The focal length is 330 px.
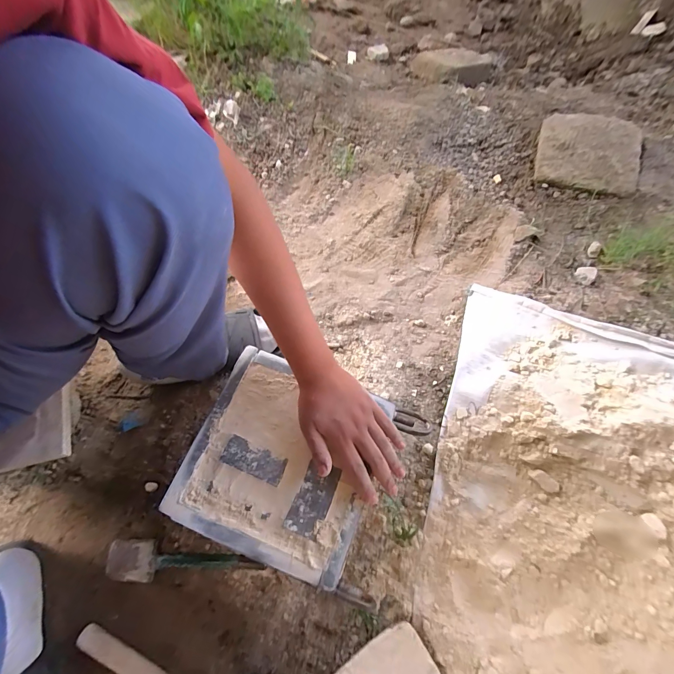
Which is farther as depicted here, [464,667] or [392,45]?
[392,45]

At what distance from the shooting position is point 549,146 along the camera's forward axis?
0.753m

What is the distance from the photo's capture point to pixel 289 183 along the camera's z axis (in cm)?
80.3

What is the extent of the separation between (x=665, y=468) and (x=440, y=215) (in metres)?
0.595

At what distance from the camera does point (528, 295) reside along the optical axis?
65.7 centimetres

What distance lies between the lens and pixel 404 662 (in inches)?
16.81

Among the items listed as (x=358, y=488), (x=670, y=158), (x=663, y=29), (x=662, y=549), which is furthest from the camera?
(x=663, y=29)

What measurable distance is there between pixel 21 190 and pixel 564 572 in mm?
708

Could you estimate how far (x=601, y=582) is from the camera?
1.571 ft

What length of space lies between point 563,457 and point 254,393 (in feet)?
1.637

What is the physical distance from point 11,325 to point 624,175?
102.4cm

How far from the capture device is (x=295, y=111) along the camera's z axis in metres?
0.840

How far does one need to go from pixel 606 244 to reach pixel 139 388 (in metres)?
0.971

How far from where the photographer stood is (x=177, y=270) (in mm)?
210

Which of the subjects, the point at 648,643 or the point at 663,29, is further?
the point at 663,29

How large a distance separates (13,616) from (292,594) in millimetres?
353

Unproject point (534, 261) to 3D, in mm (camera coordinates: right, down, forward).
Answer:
(410, -157, 692)

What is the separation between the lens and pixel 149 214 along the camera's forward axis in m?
0.173

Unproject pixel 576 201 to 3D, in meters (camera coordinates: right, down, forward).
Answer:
(0.525, -0.297, 0.730)

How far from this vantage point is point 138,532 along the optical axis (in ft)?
1.740

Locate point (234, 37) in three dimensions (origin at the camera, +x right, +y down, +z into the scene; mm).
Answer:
(-262, -765, 850)

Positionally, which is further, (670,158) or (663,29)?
(663,29)

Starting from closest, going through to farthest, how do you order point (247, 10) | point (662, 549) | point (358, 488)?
point (358, 488)
point (662, 549)
point (247, 10)
